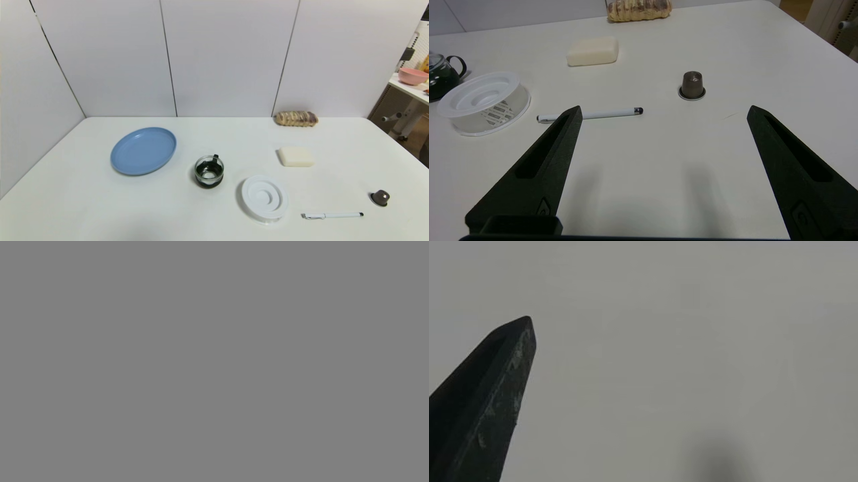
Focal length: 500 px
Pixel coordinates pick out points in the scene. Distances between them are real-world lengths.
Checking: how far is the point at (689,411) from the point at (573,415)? about 0.052 m
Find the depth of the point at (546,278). about 0.290 m
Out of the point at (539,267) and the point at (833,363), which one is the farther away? the point at (539,267)
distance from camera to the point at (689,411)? about 0.218 m
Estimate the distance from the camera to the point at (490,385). about 0.097 m
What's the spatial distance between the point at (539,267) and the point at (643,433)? about 0.137 m
